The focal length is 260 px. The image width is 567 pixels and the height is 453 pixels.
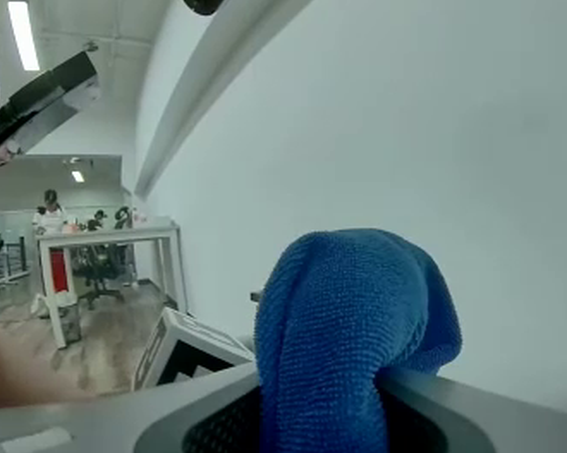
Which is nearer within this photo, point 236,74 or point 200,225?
point 236,74

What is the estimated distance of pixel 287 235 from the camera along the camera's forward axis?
0.793 meters

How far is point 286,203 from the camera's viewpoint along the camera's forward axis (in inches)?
31.17

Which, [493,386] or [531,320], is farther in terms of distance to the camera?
[493,386]

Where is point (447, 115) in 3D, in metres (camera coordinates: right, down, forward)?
(0.280, -0.201, 0.380)

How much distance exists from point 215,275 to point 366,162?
3.445ft

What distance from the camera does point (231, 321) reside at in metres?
1.218

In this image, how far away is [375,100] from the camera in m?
0.507

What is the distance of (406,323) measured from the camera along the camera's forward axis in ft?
0.277

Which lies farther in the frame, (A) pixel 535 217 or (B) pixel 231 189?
(B) pixel 231 189

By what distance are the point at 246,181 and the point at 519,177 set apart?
876 millimetres

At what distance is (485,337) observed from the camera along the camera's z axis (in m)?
0.329

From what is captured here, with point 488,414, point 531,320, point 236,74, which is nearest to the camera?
point 488,414

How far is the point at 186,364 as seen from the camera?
0.135 m

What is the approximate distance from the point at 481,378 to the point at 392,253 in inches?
18.01

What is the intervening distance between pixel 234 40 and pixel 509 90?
3.703ft

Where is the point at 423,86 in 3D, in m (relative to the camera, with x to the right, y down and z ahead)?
(0.255, -0.271, 0.413)

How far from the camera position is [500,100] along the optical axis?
0.987ft

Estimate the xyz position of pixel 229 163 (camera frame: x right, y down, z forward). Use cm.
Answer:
(-24.2, -27.7, 114.6)

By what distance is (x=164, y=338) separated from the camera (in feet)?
0.446

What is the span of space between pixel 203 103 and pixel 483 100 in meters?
1.493

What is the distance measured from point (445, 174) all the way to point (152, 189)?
12.007 ft

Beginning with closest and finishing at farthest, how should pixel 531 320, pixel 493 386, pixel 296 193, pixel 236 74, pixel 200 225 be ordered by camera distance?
pixel 531 320 < pixel 493 386 < pixel 296 193 < pixel 236 74 < pixel 200 225
